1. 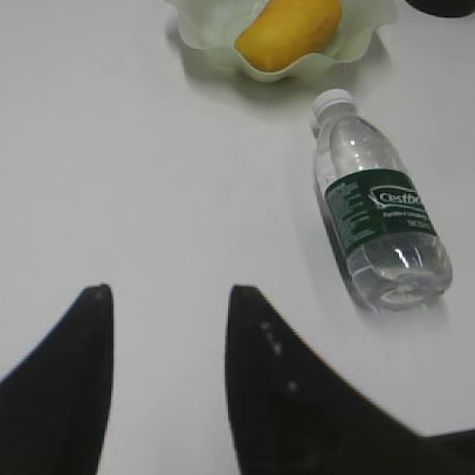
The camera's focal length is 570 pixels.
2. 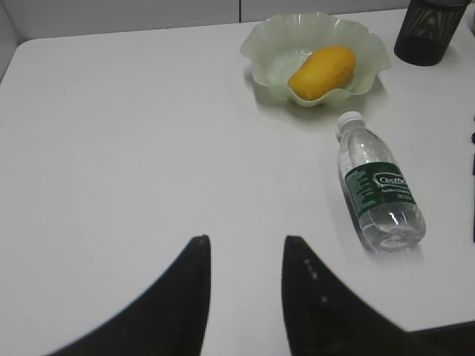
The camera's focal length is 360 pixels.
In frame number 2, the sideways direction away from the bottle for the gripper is left.
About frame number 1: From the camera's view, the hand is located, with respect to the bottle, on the left.
